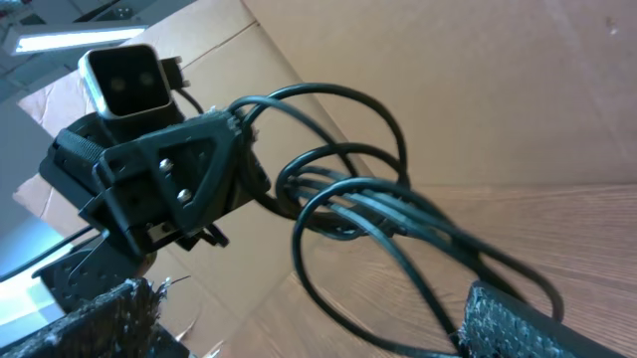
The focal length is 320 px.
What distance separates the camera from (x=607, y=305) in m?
0.35

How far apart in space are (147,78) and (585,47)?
1.544 ft

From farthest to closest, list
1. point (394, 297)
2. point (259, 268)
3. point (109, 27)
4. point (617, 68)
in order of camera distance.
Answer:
point (109, 27) → point (259, 268) → point (394, 297) → point (617, 68)

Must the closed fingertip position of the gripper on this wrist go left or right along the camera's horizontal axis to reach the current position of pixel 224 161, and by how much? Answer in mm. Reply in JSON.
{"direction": "left", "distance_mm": 48}

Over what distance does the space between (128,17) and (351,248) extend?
132.94 inches

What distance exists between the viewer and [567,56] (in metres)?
0.40

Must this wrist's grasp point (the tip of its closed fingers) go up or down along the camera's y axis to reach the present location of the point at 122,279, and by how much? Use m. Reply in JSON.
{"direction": "down", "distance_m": 0.051}

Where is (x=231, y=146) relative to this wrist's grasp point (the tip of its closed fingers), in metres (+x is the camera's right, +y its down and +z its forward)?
(-0.043, -0.051, 0.069)

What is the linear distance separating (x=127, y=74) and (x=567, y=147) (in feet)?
1.87

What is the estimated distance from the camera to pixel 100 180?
0.20m

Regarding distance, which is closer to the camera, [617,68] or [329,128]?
[617,68]

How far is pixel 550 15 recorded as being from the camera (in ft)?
1.25

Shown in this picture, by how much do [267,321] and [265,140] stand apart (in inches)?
20.68

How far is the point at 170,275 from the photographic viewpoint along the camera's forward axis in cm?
90.3

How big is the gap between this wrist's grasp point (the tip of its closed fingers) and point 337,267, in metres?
0.77

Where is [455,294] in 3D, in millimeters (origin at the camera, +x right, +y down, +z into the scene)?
(220, 185, 507)

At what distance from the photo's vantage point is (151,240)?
20.2 centimetres

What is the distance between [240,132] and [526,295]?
0.45m

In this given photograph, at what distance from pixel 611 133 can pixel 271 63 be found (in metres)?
0.87

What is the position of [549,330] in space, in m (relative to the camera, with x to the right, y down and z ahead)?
(0.047, 0.031, 0.065)

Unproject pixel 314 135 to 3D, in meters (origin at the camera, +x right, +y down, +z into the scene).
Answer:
(-0.005, -0.138, 1.063)

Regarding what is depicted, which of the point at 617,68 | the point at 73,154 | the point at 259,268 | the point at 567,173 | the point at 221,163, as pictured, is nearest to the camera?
the point at 221,163

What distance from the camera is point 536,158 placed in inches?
21.07

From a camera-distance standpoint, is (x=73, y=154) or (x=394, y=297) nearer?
(x=73, y=154)

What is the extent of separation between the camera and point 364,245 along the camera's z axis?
32.72 inches

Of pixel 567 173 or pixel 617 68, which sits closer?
pixel 617 68

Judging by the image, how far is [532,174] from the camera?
0.56 meters
